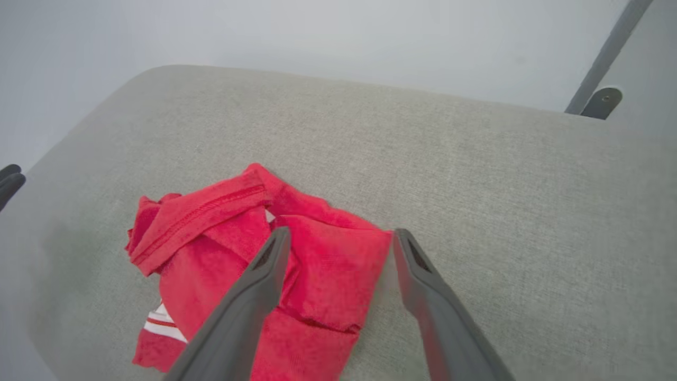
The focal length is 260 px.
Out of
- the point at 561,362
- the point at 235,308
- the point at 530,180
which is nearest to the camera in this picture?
the point at 235,308

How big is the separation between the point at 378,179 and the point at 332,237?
0.304 feet

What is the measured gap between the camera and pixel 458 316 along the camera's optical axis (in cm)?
7.0

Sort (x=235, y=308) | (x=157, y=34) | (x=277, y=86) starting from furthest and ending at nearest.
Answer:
(x=157, y=34) > (x=277, y=86) > (x=235, y=308)

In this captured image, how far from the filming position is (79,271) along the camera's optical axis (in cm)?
29.7

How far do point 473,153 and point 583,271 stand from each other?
0.136 m

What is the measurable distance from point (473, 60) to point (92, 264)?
0.644m

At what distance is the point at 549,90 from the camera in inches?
17.50

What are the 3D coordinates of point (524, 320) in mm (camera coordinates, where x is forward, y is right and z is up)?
(184, 135, -94)

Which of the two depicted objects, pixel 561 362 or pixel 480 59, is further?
pixel 480 59

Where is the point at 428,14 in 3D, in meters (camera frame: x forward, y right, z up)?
(0.432, 0.154, 0.298)

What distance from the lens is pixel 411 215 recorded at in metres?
0.240

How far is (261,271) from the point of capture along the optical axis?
82 mm

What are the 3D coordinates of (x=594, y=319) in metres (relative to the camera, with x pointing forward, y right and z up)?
(0.176, 0.183, -0.092)

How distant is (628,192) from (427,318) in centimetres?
28.2

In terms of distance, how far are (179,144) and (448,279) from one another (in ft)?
1.248

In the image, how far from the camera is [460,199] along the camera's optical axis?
0.790ft

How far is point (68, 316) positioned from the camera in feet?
0.903

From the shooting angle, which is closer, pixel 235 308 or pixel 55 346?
pixel 235 308

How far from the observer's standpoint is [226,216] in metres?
0.184

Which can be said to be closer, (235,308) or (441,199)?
(235,308)

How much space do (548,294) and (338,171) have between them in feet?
0.678

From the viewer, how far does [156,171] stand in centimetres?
34.6
